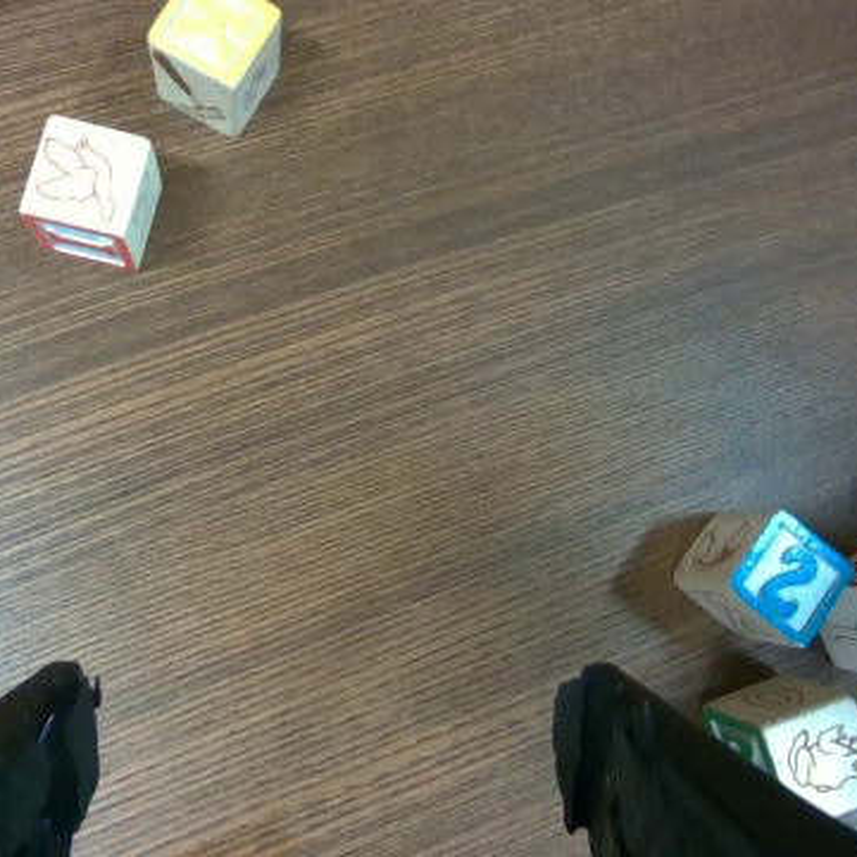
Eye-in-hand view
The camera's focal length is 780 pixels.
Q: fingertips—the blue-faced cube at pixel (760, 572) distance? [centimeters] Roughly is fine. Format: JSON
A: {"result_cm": 17}
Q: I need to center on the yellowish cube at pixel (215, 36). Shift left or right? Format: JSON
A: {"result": "left"}
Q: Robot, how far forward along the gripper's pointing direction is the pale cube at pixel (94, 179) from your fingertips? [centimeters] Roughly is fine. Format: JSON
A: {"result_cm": 15}
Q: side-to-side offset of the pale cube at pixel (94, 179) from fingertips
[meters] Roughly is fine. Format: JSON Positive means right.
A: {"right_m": -0.07}
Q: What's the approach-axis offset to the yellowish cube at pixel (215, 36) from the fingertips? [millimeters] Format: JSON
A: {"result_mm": 179}
